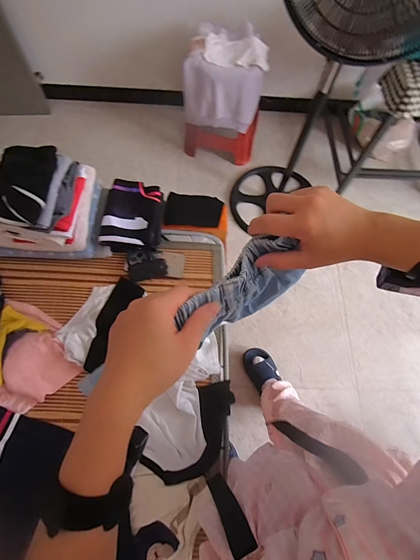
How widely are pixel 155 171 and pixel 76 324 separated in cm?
107.6

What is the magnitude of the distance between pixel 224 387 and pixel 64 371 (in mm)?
408

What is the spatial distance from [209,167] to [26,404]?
143.2cm

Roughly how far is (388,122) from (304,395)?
45.93 inches

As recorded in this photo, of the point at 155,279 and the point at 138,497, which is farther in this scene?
the point at 155,279

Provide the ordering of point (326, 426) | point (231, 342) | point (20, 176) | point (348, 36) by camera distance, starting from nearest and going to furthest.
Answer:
point (326, 426) → point (20, 176) → point (348, 36) → point (231, 342)

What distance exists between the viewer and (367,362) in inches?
50.75

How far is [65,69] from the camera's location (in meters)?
1.72

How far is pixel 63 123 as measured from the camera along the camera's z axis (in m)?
1.74

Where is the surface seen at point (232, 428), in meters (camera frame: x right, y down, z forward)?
(0.087, 0.579, 1.167)

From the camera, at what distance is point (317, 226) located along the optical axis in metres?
0.28

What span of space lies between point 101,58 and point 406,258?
213.6cm

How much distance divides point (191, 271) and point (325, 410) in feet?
2.73

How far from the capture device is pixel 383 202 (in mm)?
1717

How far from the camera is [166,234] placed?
92.9 cm

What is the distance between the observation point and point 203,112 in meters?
1.45

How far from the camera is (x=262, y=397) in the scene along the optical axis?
42.99 inches

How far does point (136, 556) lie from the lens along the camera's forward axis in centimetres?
63.8

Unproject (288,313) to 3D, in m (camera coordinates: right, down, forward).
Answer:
(0.356, 0.154, 1.359)

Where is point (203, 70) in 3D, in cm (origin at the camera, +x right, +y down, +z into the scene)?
(-2.7, -91.2, 130.4)

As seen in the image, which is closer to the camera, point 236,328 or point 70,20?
point 236,328

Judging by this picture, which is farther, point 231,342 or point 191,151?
point 191,151

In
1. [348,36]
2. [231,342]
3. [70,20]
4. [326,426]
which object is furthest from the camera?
[70,20]
